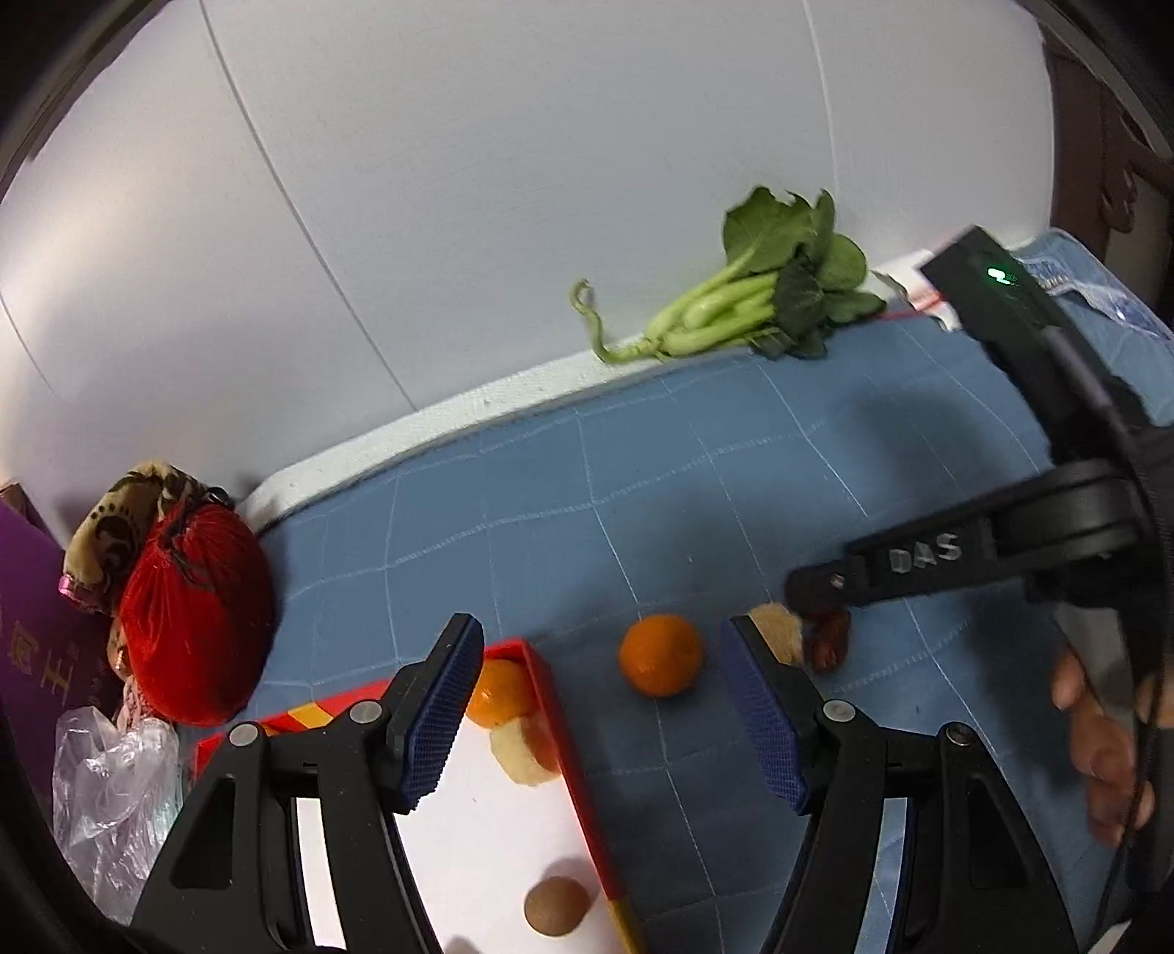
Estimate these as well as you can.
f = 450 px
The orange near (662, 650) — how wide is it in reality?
3.4 centimeters.

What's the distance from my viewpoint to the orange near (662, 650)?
16.8 centimeters.

